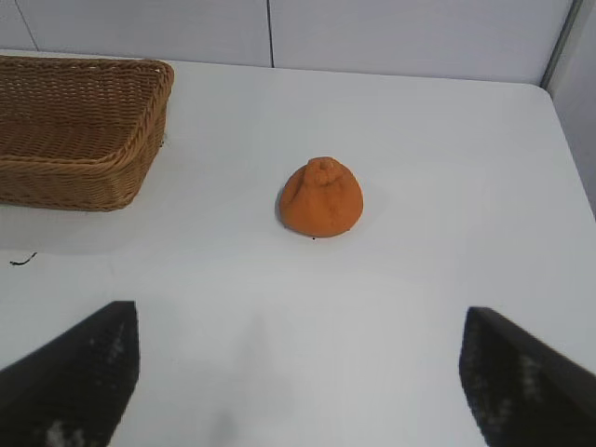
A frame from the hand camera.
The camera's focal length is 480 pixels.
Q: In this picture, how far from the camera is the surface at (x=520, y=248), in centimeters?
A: The surface at (x=520, y=248) sits 46.8 cm from the camera.
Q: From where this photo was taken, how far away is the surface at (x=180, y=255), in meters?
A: The z-distance from the camera to the surface at (x=180, y=255) is 0.459 m.
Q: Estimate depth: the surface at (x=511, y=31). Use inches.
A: In this image, the depth of the surface at (x=511, y=31) is roughly 24.8 in.
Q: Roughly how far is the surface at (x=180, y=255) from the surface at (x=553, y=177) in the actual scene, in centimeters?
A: As the crow flies, the surface at (x=180, y=255) to the surface at (x=553, y=177) is 41.7 cm.
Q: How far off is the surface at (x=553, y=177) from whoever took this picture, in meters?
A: Seen from the camera, the surface at (x=553, y=177) lies at a depth of 0.543 m.
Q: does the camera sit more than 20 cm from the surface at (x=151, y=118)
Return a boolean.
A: True
